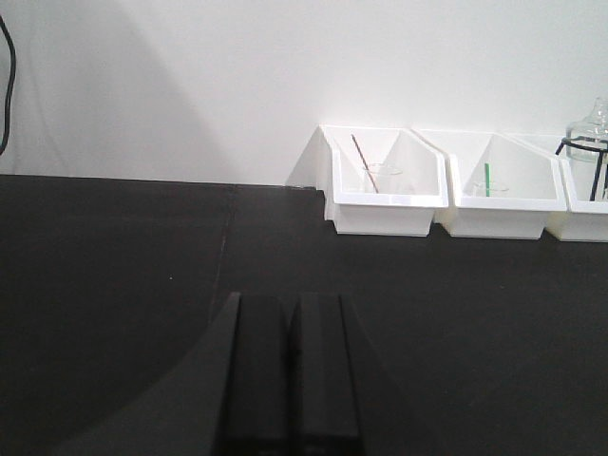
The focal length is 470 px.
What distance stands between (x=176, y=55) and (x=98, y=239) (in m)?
0.323

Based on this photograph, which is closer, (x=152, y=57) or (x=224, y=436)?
(x=224, y=436)

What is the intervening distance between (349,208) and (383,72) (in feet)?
0.903

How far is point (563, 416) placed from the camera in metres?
0.345

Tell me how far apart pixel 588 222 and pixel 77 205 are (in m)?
0.712

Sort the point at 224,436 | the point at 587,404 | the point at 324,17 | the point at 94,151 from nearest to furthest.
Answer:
the point at 224,436 < the point at 587,404 < the point at 324,17 < the point at 94,151

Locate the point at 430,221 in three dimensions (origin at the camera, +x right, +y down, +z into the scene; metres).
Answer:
(0.185, 0.019, 0.631)

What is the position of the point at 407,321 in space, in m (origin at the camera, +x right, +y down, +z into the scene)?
(0.109, 0.109, 0.450)

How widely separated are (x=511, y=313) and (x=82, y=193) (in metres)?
0.612

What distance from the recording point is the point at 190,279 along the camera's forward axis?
1.644 ft

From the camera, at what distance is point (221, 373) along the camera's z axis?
0.081 metres

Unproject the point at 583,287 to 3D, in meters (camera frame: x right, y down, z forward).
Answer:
(0.329, 0.090, 0.535)

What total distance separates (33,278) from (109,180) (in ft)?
1.071

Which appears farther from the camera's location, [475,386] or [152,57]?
[152,57]

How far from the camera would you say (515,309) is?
1.582 feet

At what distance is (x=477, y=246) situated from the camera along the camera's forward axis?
62.3cm

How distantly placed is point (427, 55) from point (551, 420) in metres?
0.577

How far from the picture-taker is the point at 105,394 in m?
0.341

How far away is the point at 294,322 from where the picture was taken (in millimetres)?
101

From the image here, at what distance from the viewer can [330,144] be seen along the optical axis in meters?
0.648

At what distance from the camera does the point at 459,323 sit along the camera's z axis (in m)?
0.451

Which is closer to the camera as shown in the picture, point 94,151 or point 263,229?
point 263,229

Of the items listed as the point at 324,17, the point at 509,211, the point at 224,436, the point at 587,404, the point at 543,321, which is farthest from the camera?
the point at 324,17
